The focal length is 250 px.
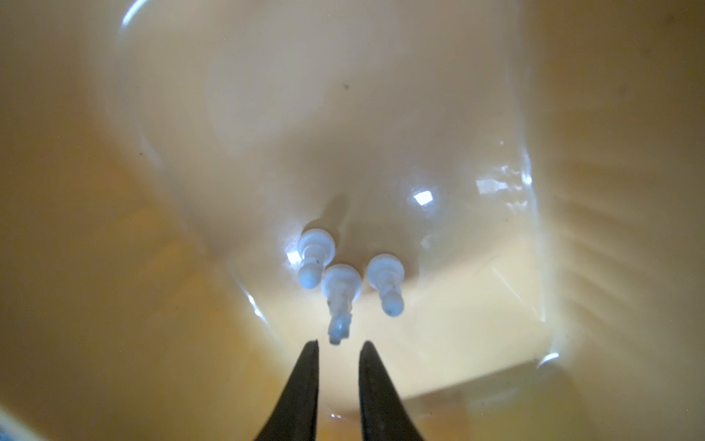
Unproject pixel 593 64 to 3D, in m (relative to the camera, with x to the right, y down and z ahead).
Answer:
(0.066, -0.037, 0.065)

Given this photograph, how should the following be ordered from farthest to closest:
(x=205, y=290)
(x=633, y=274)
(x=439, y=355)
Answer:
(x=439, y=355), (x=205, y=290), (x=633, y=274)

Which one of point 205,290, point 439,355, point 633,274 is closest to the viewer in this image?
point 633,274

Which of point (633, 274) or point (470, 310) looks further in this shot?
point (470, 310)

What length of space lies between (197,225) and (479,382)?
0.530 ft

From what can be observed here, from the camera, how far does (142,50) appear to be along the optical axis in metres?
0.082

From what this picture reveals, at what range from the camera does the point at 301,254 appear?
0.104 meters

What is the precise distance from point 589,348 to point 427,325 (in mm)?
67

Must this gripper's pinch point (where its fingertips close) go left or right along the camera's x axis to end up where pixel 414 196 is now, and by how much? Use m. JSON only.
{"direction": "right", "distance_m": 0.030}

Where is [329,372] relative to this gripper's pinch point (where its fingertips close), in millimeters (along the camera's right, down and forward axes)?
(-5, 30, 41)

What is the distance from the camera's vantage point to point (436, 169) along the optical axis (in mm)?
94

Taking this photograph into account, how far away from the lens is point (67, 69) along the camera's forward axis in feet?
0.247

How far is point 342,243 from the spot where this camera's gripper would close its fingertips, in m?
0.041

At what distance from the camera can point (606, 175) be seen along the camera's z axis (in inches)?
2.88

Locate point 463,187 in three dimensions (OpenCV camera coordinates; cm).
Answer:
(4.8, -1.0, 9.6)

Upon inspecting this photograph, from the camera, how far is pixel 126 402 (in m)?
0.071

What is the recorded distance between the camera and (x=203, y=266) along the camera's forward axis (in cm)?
10.6

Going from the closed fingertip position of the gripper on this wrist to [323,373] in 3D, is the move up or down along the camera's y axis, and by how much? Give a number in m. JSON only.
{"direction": "down", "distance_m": 0.031}

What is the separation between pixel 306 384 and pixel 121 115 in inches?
4.17

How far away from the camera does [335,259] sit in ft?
0.357

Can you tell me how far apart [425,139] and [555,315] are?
101mm

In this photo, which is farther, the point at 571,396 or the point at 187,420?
the point at 571,396

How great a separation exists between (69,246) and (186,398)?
0.059 m

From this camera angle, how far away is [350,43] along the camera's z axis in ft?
0.262

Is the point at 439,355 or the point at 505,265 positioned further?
the point at 439,355

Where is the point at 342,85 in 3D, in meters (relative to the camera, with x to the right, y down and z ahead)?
(0.000, -0.041, 0.084)

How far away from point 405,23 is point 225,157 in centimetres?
7.5
